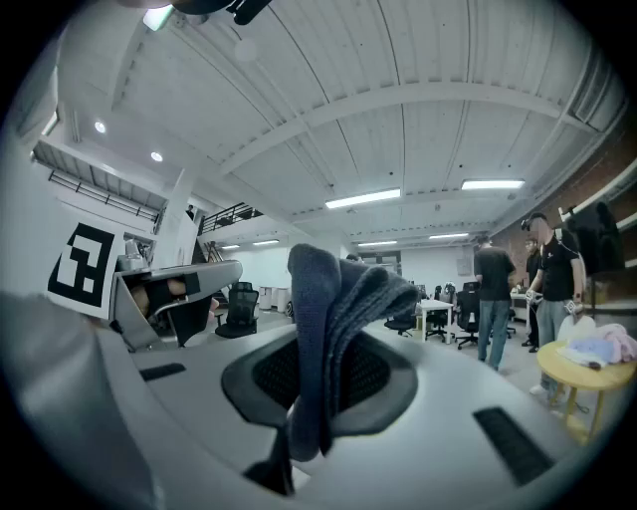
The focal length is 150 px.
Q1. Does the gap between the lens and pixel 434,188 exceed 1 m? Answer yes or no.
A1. Yes

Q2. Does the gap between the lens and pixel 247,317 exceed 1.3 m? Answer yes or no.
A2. Yes

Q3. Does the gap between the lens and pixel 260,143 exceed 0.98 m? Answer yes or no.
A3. Yes

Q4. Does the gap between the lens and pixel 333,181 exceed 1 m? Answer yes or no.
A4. Yes

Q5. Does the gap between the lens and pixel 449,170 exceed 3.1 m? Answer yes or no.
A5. No

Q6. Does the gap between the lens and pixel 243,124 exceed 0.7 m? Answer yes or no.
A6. Yes

